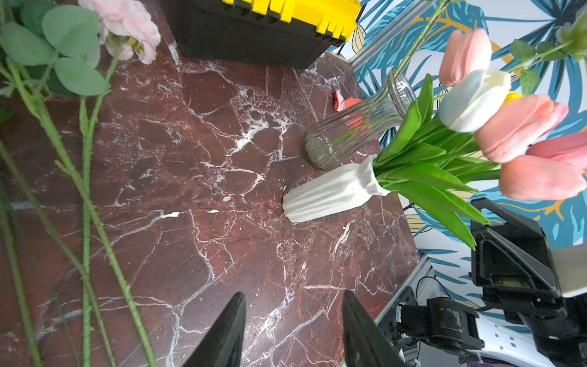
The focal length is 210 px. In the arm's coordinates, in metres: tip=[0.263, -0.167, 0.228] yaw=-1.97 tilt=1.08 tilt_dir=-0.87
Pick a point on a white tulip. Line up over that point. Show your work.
White tulip: pixel (473, 102)
Going straight down, the gripper lands at: (175, 290)
Error right in the image ≈ 0.094 m
Error up in the image ≈ 0.112 m
Image right, in the arm's axes = (cos(yaw), sin(yaw)) = (cos(-1.97), sin(-1.97)) = (-0.389, -0.921)
Image up, in the arm's axes = (-sin(yaw), cos(yaw)) = (0.921, -0.389)
Move = error right × image right + error up × image up = 0.094 × (-0.389, -0.921) + 0.112 × (0.921, -0.389) = (0.067, -0.130) m
Goal = tip + move = (0.263, -0.167) + (0.067, -0.130) = (0.330, -0.297) m
Distance to move = √(0.067² + (-0.130)²) = 0.146 m
Lined up before the move (within 0.02 m)? 0.146 ≥ 0.02, so no
